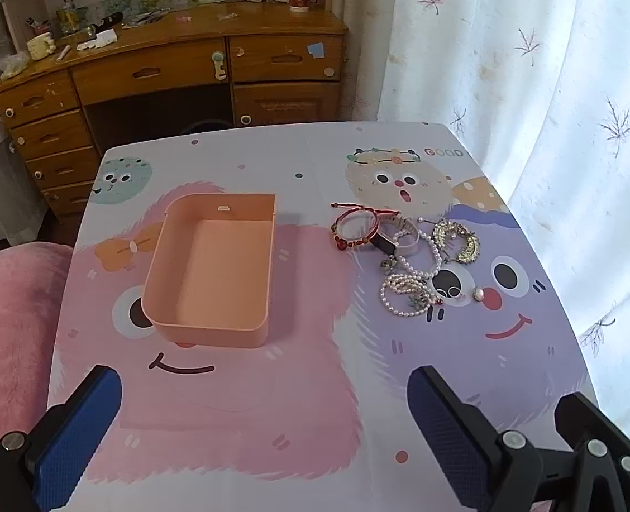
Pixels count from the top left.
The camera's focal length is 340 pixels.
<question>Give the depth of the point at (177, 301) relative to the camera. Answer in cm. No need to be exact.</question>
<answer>roughly 36 cm</answer>
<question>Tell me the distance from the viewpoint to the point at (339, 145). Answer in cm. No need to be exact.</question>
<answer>roughly 56 cm</answer>
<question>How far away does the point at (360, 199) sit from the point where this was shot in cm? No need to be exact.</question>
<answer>roughly 49 cm</answer>
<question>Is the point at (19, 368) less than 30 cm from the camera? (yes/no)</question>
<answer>no</answer>
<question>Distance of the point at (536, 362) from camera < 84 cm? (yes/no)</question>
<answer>yes</answer>
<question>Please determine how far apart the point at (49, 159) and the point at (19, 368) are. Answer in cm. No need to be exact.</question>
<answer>roughly 90 cm</answer>
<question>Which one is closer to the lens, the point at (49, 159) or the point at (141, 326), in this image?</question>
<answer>the point at (141, 326)</answer>
